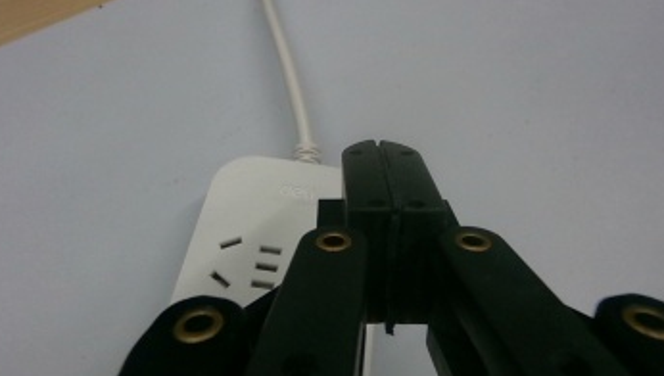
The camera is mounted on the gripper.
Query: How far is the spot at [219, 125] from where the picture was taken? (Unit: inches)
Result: The spot at [219, 125] sits about 8.5 in away.
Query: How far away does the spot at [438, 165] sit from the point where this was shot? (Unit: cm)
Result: That's 21.2 cm.
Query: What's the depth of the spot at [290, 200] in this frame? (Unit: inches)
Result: Roughly 6.3 in from the viewpoint.
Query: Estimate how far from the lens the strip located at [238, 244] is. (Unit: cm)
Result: I'd say 15.0 cm.
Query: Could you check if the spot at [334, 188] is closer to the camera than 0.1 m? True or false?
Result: False.
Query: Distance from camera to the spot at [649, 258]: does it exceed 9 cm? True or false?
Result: True.
